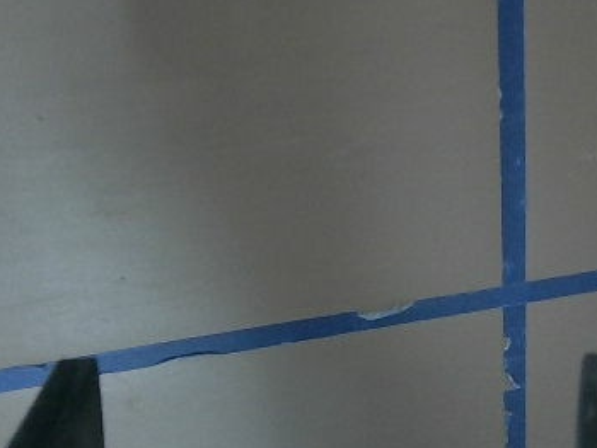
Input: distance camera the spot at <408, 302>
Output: 32.0 cm
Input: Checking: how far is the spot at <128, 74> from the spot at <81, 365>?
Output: 15.1 cm
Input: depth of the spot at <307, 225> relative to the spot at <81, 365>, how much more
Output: 16.2 cm
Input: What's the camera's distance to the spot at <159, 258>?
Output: 29.8 cm
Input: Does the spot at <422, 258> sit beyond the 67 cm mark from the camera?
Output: no
